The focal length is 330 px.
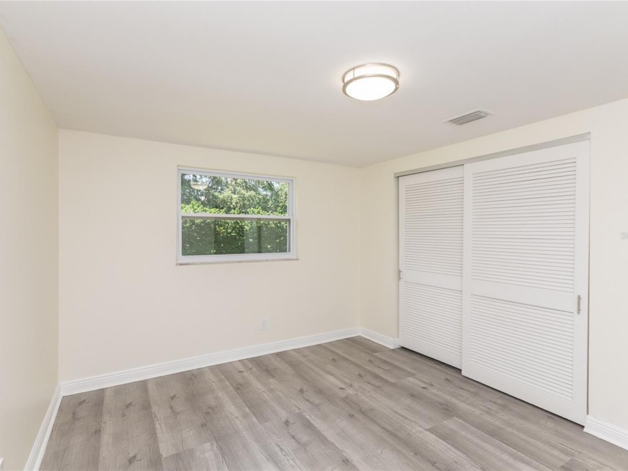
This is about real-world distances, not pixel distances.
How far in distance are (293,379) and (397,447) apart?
1.27 meters

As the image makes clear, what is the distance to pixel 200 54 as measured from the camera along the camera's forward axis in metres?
1.70

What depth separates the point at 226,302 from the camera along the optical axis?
144 inches

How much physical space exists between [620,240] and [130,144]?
4043mm

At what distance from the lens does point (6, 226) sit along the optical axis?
1559 mm

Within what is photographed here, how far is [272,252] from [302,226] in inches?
20.4

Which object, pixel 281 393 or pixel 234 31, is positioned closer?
pixel 234 31

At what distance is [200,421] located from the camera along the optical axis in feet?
8.18

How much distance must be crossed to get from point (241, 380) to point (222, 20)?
2.95 m

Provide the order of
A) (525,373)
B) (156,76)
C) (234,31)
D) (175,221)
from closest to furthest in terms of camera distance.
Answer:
(234,31) < (156,76) < (525,373) < (175,221)

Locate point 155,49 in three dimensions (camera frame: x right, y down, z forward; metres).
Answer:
(-0.80, -0.94, 1.65)

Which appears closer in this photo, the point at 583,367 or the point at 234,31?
the point at 234,31

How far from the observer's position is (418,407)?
272 cm

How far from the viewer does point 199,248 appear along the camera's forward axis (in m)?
3.57

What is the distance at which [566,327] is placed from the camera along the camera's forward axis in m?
2.59

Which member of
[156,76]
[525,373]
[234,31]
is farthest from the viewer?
[525,373]

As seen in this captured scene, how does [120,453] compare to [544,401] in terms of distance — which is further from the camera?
[544,401]

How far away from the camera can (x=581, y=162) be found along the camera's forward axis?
2.50 metres

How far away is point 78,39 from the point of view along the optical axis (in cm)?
155

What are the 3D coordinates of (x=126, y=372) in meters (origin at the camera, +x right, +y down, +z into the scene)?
(-1.79, 1.30, 3.10)

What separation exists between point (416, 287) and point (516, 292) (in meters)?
1.17

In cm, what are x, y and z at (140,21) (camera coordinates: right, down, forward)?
(-77, -94, 143)

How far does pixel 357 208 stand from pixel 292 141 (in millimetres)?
1705
